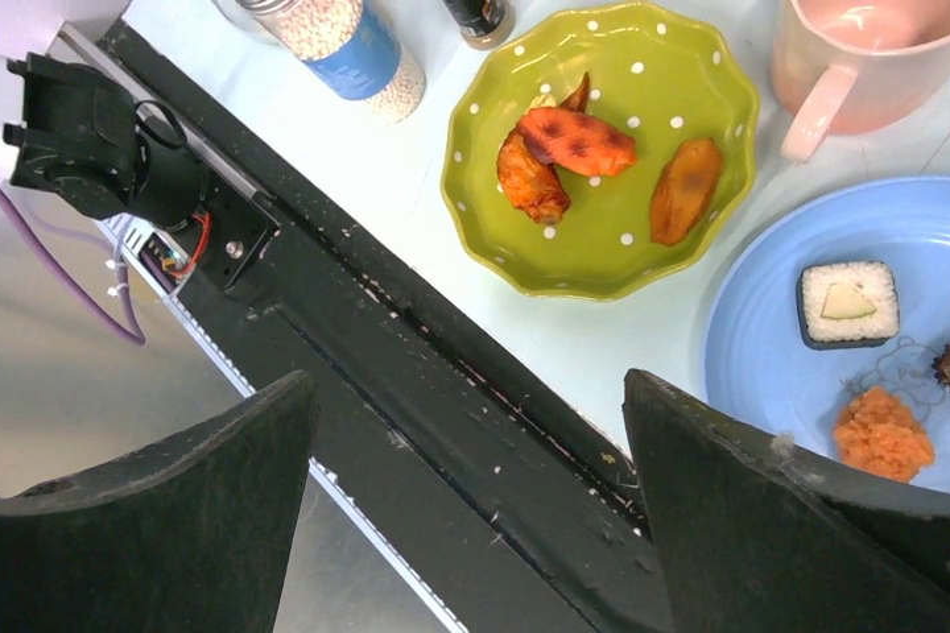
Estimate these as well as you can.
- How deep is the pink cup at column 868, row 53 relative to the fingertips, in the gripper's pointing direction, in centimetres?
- 16.0 cm
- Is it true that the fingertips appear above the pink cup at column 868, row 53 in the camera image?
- no
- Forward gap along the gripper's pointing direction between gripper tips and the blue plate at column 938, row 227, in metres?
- 0.135 m
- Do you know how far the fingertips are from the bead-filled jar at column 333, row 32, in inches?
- 11.0 in
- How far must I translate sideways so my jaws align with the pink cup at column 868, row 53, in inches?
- 6.7 in right
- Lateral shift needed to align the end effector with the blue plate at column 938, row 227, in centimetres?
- 23.7 cm right
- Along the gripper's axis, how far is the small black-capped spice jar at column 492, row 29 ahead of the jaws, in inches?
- 12.9 in
